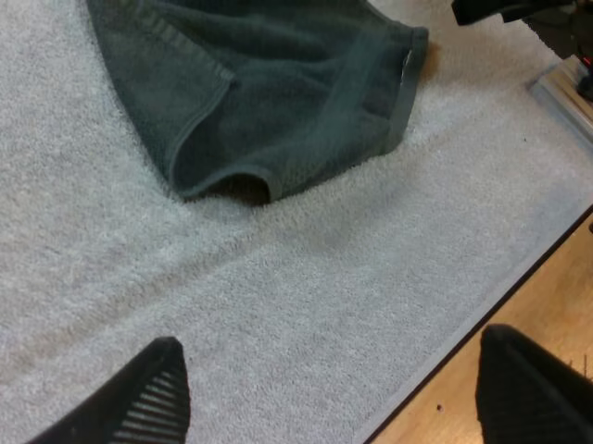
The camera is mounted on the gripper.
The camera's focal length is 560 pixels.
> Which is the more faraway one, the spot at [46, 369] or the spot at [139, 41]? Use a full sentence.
Ranking the spot at [46, 369] and the spot at [139, 41] by depth, the farther comes out as the spot at [139, 41].
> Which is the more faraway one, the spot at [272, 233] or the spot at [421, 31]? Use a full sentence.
Ranking the spot at [272, 233] and the spot at [421, 31] by depth, the farther comes out as the spot at [421, 31].
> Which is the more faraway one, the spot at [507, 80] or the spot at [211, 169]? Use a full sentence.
Ranking the spot at [507, 80] and the spot at [211, 169] by depth, the farther comes out as the spot at [507, 80].
